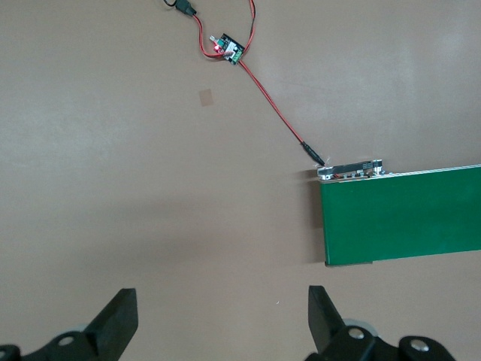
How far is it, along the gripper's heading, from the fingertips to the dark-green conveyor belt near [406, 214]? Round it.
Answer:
13 inches.
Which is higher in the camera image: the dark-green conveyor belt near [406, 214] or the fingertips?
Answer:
The dark-green conveyor belt near [406, 214].
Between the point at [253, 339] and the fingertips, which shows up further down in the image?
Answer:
The point at [253, 339].
